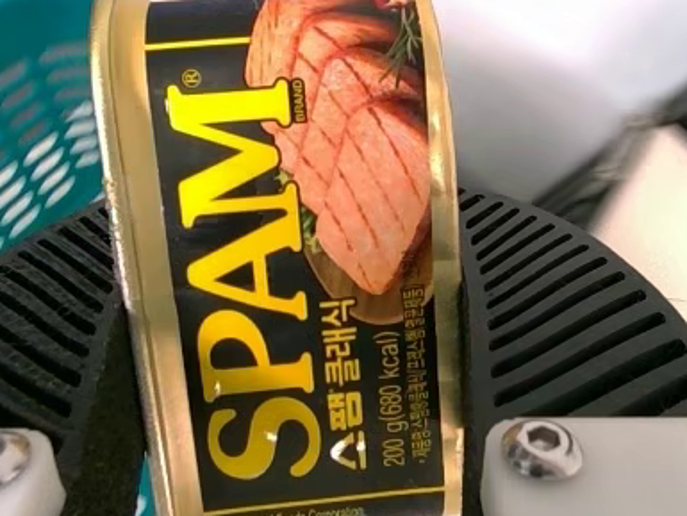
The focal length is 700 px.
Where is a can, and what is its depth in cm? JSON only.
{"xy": [279, 158], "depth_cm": 9.5}
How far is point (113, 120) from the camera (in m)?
0.09
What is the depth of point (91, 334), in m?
0.09
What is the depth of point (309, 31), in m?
0.10
